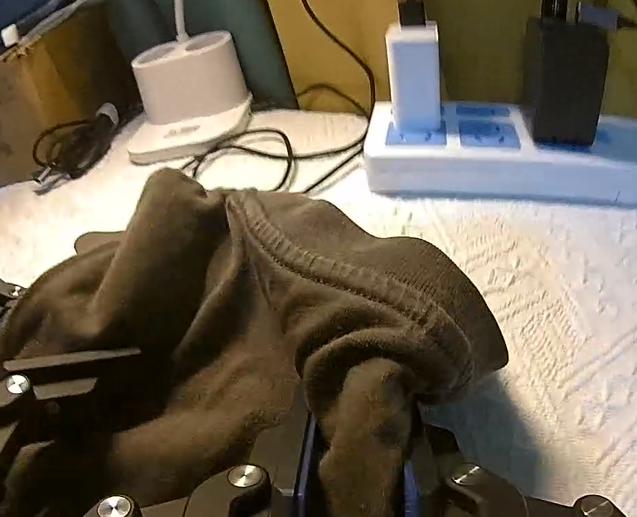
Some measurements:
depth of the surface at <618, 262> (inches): 6.6
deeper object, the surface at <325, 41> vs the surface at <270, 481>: surface at <325, 41>
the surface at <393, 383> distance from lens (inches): 3.6
